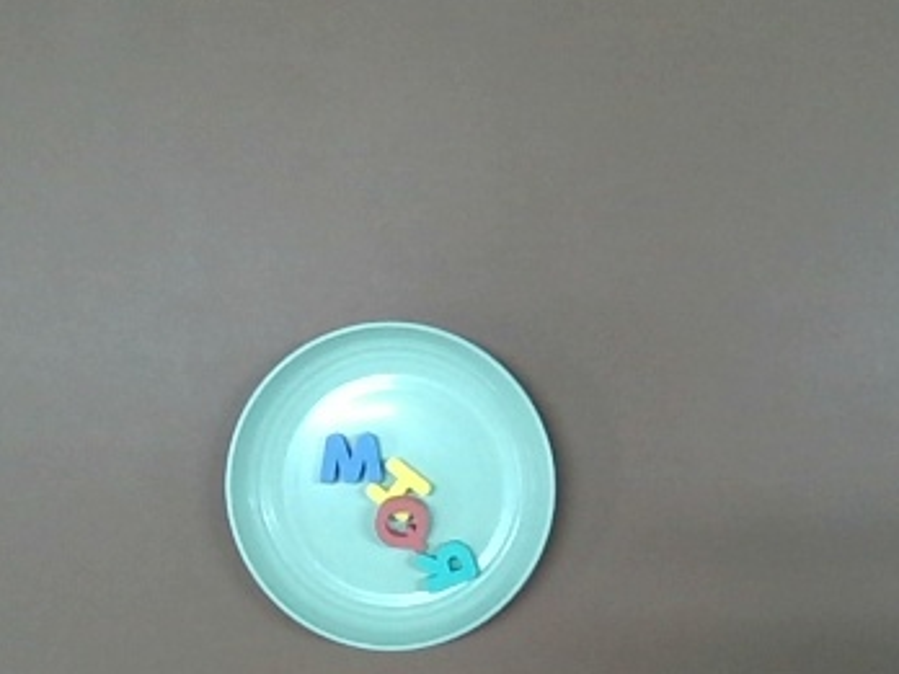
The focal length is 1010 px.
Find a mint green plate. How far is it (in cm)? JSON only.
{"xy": [440, 409], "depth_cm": 62.3}
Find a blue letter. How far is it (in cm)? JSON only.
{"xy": [350, 463], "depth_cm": 62.1}
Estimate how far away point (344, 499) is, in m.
0.627
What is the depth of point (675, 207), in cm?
61.9
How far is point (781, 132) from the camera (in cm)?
61.5
